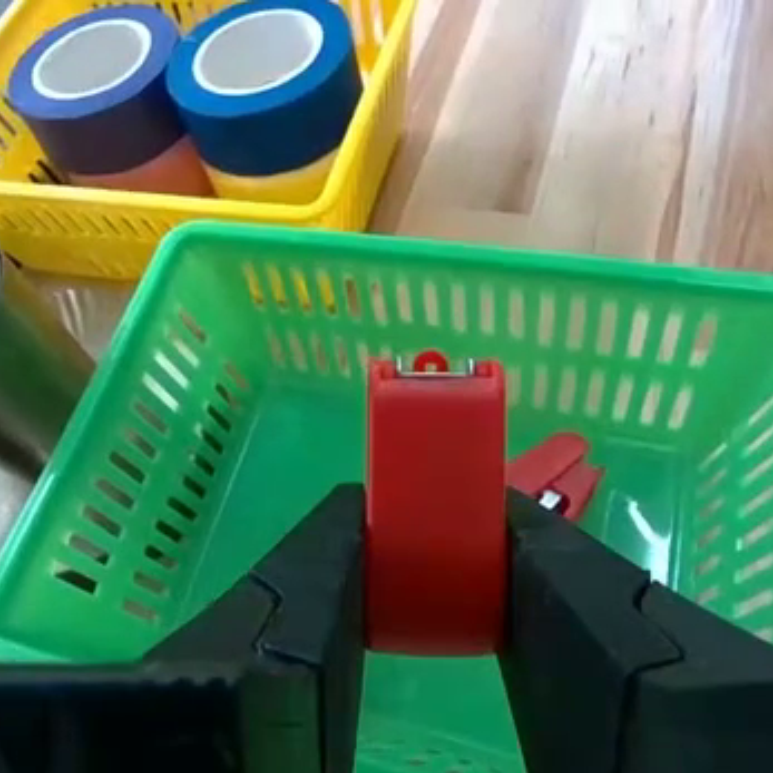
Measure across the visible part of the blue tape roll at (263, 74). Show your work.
Physical size ≈ 5.8 cm
Edges: (188, 124), (352, 45)
Size in the image = √((352 − 188)² + (124 − 45)²) = 182 px
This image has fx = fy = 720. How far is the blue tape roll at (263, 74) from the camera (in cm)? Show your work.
Depth = focal length × physical size / size in the image = 720 × 5.8 / 182 = 22.9 cm
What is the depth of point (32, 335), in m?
0.18
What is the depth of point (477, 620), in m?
0.09
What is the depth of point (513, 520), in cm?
9.3
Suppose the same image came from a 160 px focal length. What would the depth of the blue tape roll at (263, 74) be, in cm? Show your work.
Depth = focal length × physical size / size in the image = 160 × 5.8 / 182 = 5.1 cm
